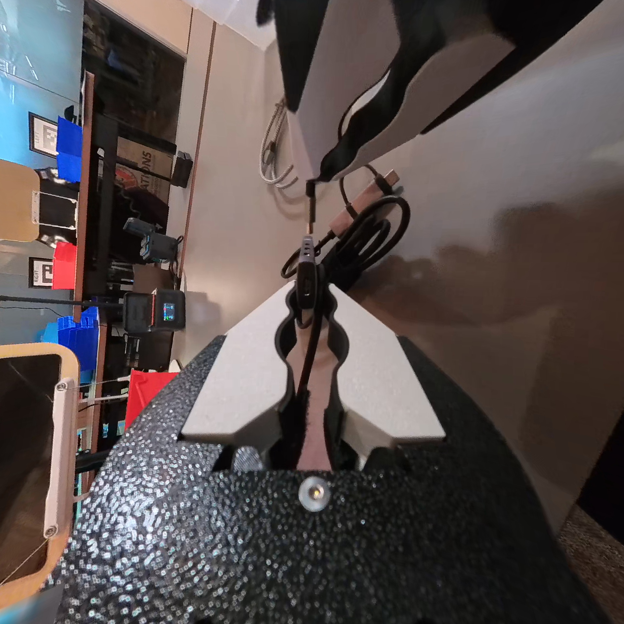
Find the distance between point (377, 399) and the camera. (in inches) Use a full sentence.
From the viewpoint of this photo, point (377, 399) is 2.9 inches away.
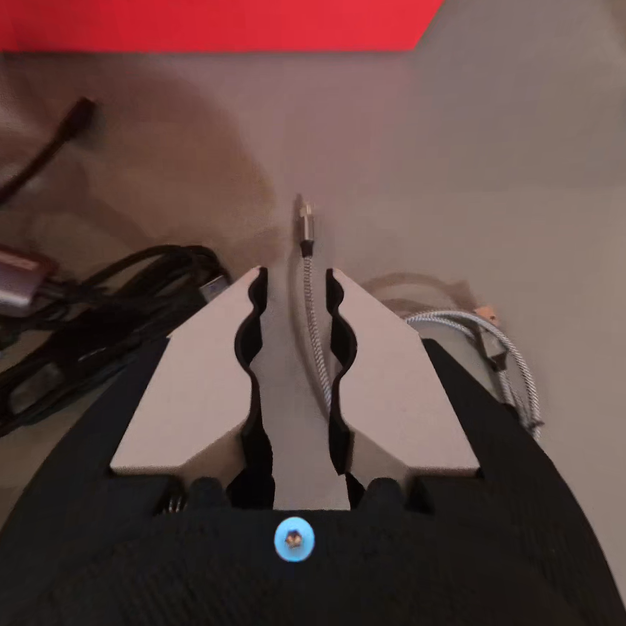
Find the distance between point (450, 456) and the camera. (in inches) Use a full sentence.
From the viewpoint of this photo, point (450, 456) is 2.7 inches away.
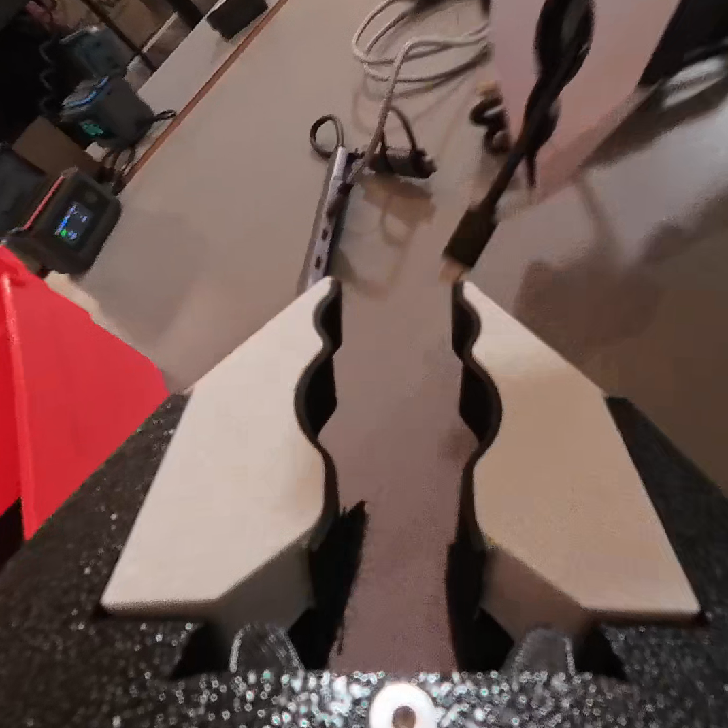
Find the distance between point (52, 411) and the camera. (in inches) Use a full sentence.
From the viewpoint of this photo, point (52, 411) is 7.8 inches away.
